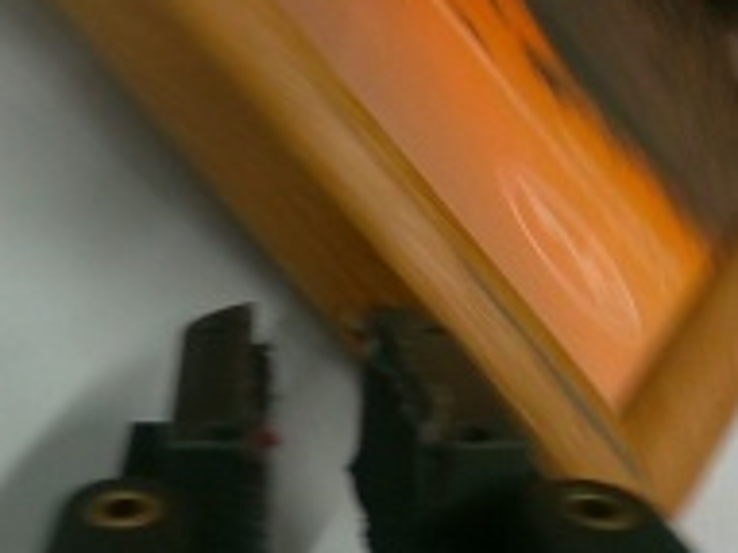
Input: I'd like to know the distance between the point at [365, 307] and the point at [9, 307]. [centimeters]
Output: 5.4cm.
Input: What's the camera's distance to the point at [25, 539]? [centimeters]
Output: 10.1cm.
Input: Which has the larger depth value, the point at [365, 307] or the point at [164, 257]?
Output: The point at [164, 257].
Input: What depth does the camera see the point at [198, 520] at? [centimeters]
Output: 7.2cm.
Input: So how far away from us is the point at [658, 446] in this picture? [centimeters]
Output: 10.3cm.
Input: How long would a straight line from the point at [198, 520] to the point at [658, 446] be? [centimeters]
Output: 5.7cm.
